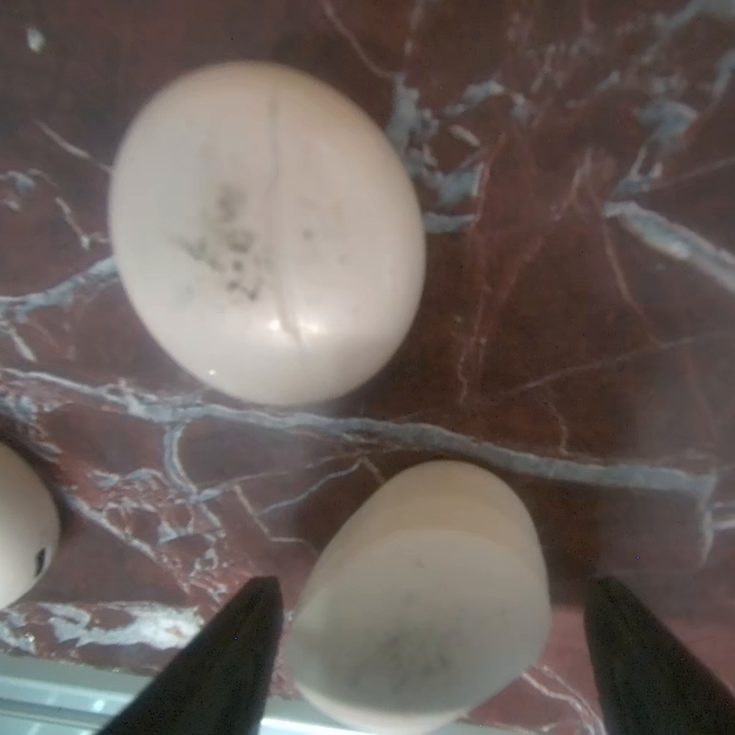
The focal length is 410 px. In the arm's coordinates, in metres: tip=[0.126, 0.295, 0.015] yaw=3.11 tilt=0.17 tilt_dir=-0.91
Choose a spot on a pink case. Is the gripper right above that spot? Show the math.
Pink case: pixel (419, 636)
Spot straight below the gripper: (432, 597)
Offset right in the picture ≈ 0.000 m
Offset up in the picture ≈ 0.011 m, after correcting for the viewing angle (in raw pixels, the point is below the landing spot)
Picture right, in the arm's axes = (cos(yaw), sin(yaw)) = (cos(3.11), sin(3.11)) = (-1.000, 0.032)
Picture up, in the arm's axes = (-sin(yaw), cos(yaw)) = (-0.032, -1.000)
Move = offset right × picture right + offset up × picture up = 0.000 × (-1.000, 0.032) + 0.011 × (-0.032, -1.000) = (0.000, -0.011) m
Target = tip + move = (0.126, 0.295) + (0.000, -0.011) = (0.126, 0.284) m
Length of the move = √(0.000² + (-0.011)²) = 0.011 m
Lined up (within 0.02 m)? 0.011 < 0.02, so yes
